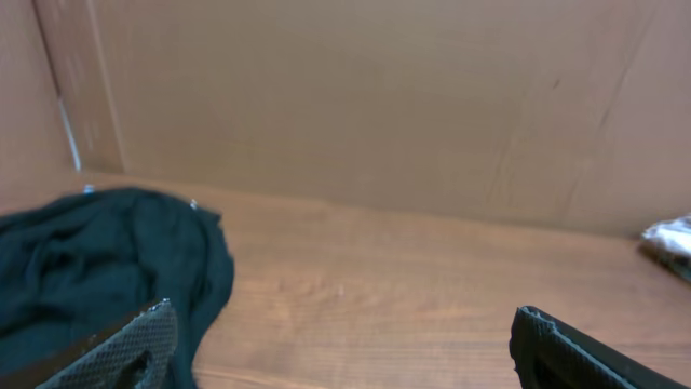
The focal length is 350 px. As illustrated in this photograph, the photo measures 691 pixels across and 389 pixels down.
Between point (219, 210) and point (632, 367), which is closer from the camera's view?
point (632, 367)

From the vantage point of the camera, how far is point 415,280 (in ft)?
1.452

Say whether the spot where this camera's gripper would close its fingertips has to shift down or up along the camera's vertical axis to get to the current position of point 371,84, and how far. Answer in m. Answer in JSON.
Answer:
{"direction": "up", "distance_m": 0.202}

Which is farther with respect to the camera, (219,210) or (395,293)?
(219,210)

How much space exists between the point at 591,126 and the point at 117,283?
670mm

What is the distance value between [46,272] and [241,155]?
12.83 inches

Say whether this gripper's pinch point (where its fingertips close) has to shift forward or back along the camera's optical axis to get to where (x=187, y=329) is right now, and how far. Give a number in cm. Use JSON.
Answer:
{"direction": "forward", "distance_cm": 20.1}

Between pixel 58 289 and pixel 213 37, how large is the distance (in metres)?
0.381

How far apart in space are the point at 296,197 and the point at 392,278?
260 mm

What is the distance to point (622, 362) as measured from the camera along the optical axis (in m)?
0.064

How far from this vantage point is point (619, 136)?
1.830 ft

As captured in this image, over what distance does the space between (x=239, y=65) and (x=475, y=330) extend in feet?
1.580

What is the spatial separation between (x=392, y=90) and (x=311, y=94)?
0.125 meters

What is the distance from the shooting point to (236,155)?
60.4cm

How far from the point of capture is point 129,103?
1.875 ft

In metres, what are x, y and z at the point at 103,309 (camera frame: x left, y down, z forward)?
(0.214, 0.100, 0.305)

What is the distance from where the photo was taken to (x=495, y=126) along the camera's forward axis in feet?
1.821

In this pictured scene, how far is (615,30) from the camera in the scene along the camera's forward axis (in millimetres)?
485

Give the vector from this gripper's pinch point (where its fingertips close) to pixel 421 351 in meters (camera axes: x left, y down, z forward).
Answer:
(-0.073, 0.117, 0.242)

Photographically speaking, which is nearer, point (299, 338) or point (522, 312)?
point (522, 312)

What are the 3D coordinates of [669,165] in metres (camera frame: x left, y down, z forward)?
(-0.540, -0.050, 0.579)

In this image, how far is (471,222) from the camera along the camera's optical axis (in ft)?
2.020

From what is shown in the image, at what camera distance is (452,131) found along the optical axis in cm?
56.1

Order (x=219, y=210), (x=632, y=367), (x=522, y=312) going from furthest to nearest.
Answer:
(x=219, y=210)
(x=522, y=312)
(x=632, y=367)

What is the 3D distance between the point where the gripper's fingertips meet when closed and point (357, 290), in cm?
32.6

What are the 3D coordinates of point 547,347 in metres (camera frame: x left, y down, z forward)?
(-0.046, 0.034, 0.079)

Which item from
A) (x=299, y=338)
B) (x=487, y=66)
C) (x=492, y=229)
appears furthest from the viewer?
(x=492, y=229)
